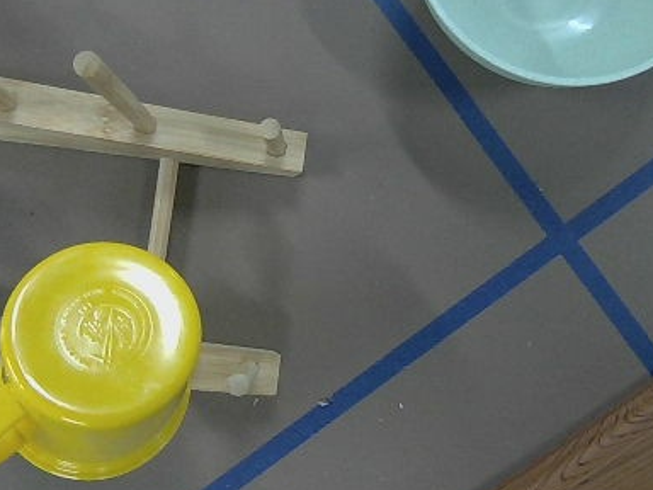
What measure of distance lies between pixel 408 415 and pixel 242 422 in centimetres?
7.7

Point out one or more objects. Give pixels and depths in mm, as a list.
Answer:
- yellow cup (92, 359): 261 mm

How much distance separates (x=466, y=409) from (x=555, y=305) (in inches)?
2.51

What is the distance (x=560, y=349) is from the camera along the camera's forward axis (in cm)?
37.1

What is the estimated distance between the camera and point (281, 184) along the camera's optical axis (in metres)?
0.373

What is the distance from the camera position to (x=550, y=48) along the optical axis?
0.363 m

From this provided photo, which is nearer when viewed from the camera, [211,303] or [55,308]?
[55,308]

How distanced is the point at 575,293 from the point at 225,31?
20.7cm

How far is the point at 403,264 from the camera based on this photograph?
372 mm

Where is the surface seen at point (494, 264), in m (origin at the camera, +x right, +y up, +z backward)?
(0.079, -0.009, -0.372)

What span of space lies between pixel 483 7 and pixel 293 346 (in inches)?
7.09

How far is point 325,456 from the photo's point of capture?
1.207ft

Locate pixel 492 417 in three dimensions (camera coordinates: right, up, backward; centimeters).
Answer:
(7.7, -8.0, -36.9)

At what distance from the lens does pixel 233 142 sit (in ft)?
1.139

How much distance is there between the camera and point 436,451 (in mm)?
368

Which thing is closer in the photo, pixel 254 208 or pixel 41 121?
pixel 41 121

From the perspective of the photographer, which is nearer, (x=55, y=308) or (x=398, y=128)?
(x=55, y=308)

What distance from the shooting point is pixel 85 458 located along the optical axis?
292 millimetres
